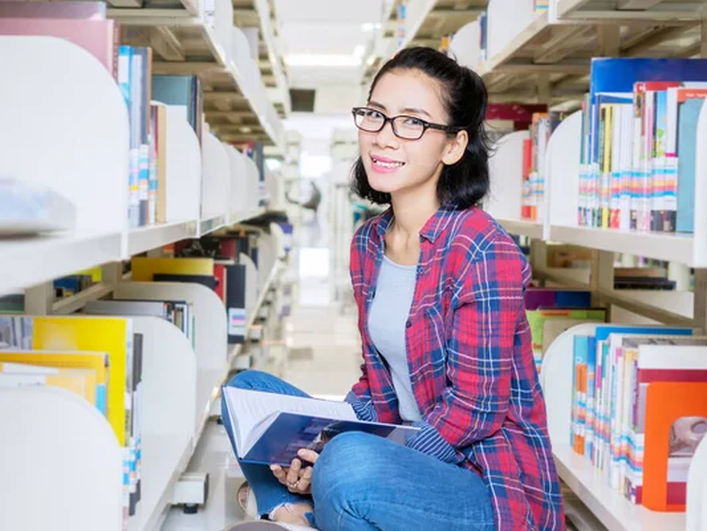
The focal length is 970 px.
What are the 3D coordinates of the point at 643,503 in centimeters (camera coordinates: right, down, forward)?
(52, 43, 174)

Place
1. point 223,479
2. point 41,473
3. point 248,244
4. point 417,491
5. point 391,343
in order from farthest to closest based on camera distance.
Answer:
point 248,244 → point 223,479 → point 391,343 → point 417,491 → point 41,473

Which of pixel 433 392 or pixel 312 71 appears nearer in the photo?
pixel 433 392

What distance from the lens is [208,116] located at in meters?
5.67

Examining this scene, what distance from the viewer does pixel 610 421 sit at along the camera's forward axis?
1895 millimetres

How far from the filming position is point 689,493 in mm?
1333

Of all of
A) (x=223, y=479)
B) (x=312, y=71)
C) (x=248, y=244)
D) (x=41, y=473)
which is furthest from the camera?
(x=312, y=71)

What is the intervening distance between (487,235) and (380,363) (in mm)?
381

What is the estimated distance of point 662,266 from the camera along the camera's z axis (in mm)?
5855

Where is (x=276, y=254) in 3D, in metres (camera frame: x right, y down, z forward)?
(-0.57, -0.08, 7.19)

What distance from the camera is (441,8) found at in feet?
13.8

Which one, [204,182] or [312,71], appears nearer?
[204,182]

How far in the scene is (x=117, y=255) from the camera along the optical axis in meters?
1.35

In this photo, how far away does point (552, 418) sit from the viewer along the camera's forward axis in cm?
222

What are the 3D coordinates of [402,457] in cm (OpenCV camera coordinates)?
(8, 31, 158)

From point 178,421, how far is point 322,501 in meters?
0.81

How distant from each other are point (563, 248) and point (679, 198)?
2692 mm

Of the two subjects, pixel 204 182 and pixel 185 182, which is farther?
pixel 204 182

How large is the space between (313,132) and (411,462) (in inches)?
600

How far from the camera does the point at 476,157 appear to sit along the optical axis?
75.2 inches

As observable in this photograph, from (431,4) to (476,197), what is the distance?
2.16 meters

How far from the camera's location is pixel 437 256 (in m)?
1.74

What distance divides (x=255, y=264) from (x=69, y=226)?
396 cm
